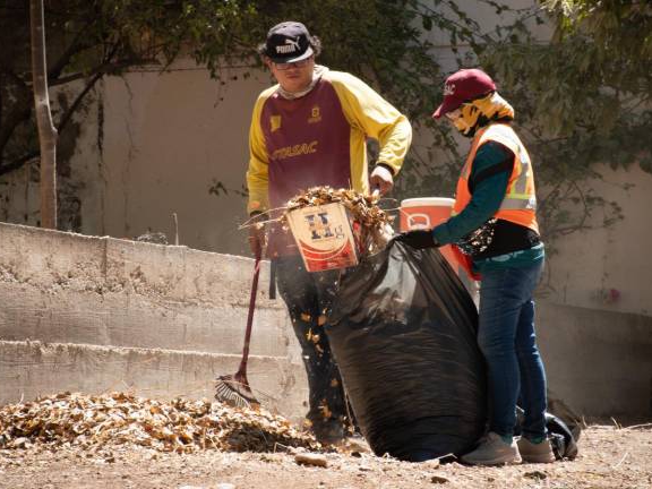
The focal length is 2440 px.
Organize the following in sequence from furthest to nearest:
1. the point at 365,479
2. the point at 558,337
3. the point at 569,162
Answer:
the point at 569,162 → the point at 558,337 → the point at 365,479

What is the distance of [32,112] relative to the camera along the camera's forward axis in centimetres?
2093

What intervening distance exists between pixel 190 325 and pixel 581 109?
17.6ft

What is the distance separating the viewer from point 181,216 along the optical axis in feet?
69.3

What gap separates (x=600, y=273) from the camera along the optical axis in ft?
66.9

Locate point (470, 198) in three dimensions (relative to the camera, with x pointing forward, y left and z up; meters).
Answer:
(9.25, -0.55, 0.17)

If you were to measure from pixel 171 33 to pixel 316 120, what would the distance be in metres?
7.71

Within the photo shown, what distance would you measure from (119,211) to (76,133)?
0.77 metres

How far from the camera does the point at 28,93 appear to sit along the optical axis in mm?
20478

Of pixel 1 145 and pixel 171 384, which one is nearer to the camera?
pixel 171 384

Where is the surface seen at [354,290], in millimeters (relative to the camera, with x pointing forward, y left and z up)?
(9288, -110, -174)

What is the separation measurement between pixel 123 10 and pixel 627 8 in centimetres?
451

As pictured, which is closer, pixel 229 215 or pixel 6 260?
pixel 6 260

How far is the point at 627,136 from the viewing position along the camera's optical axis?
20024 mm

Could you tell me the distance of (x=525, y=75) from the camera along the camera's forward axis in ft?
58.5

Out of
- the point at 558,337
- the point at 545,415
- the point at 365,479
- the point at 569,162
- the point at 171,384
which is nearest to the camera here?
the point at 365,479

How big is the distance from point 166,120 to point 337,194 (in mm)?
12216

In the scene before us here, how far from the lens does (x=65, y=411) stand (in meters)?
9.57

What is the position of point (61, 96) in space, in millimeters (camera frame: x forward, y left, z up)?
(21070, 2276, 1272)

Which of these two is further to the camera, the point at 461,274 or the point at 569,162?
the point at 569,162

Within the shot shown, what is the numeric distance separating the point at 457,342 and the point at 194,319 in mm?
2984

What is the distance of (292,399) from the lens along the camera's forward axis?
12963mm

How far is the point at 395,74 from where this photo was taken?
19.1 m
